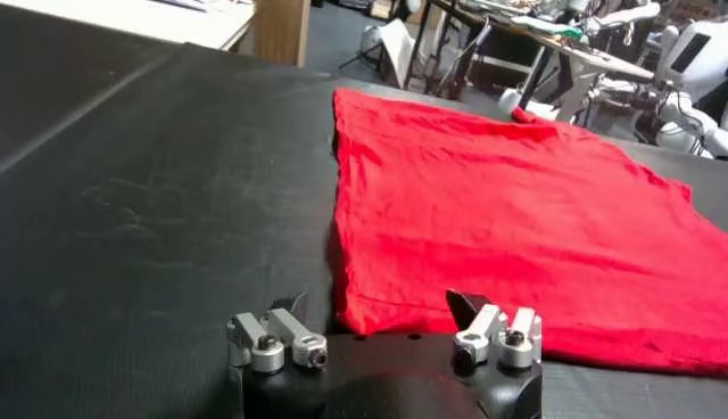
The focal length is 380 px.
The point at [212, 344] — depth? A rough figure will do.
about 20 cm
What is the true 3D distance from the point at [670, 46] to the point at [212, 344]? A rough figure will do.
about 233 cm
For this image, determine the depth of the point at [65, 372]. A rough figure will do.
about 17 cm
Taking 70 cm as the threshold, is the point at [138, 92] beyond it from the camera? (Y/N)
N
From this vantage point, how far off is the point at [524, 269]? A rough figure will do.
about 32 cm
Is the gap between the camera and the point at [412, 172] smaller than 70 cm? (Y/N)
Y
